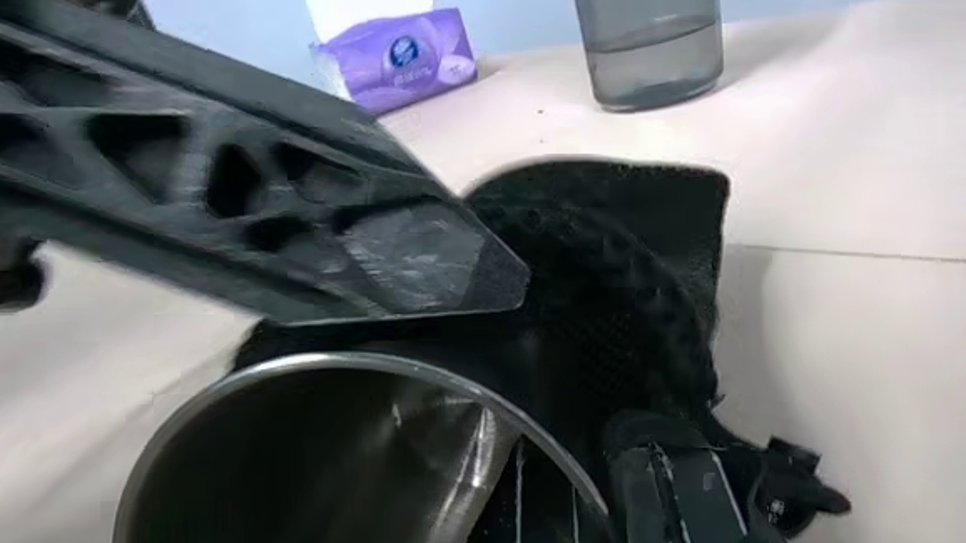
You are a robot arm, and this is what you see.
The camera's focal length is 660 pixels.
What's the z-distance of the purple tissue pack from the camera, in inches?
21.9 inches.

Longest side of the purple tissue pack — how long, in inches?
4.5 inches.

